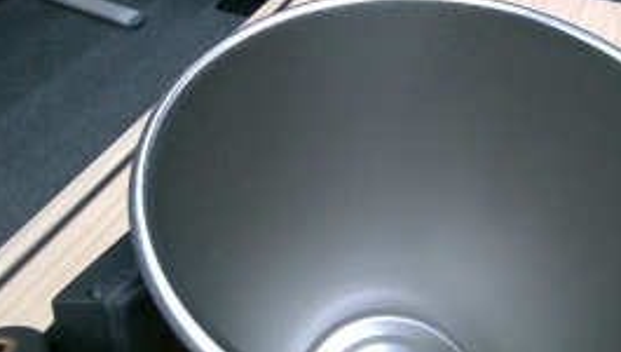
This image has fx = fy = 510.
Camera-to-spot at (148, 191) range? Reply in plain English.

Somewhere near 2.4 inches.

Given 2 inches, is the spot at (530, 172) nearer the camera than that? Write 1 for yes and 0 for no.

0

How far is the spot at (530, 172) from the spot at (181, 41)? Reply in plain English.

About 68.7 inches, straight-line.

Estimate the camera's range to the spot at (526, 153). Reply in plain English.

Around 3.7 inches.

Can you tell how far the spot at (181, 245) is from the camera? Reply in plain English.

I'd estimate 2.7 inches.

